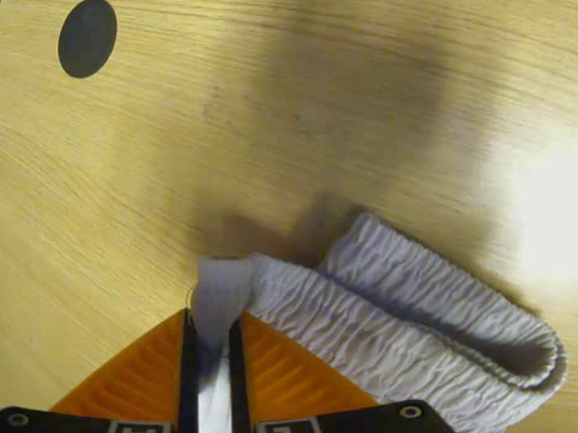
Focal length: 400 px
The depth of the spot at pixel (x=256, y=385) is 10.1 cm.
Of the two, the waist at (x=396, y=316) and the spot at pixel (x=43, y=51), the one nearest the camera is the waist at (x=396, y=316).
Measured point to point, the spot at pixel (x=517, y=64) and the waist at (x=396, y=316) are 12.2 cm apart.
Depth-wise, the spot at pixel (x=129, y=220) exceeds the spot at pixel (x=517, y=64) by 8.6 cm.
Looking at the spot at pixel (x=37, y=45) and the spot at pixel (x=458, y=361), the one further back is the spot at pixel (x=37, y=45).
